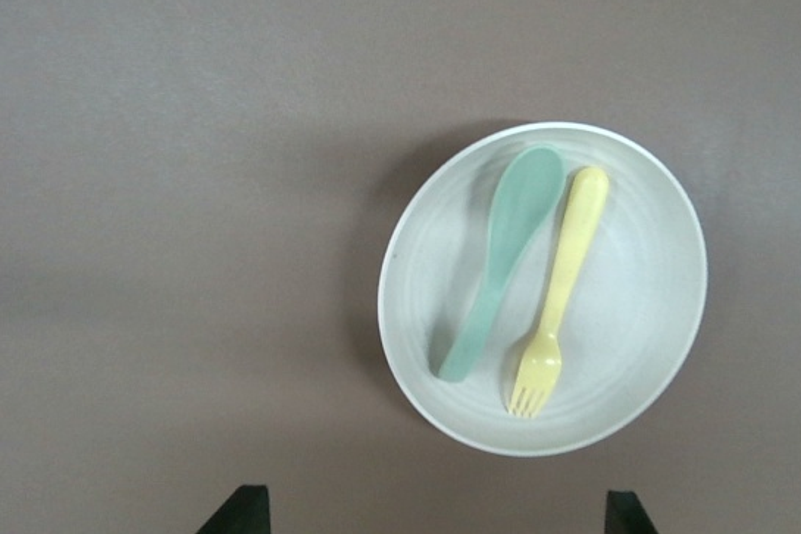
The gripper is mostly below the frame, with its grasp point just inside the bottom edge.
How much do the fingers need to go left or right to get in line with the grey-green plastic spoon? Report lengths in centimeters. Right 2.4cm.
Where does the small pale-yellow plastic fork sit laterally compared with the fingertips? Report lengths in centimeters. Right 6.1cm.
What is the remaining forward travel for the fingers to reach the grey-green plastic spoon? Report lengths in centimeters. 16.9cm.
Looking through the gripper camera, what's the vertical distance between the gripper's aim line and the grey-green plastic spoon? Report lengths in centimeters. Up 7.4cm.
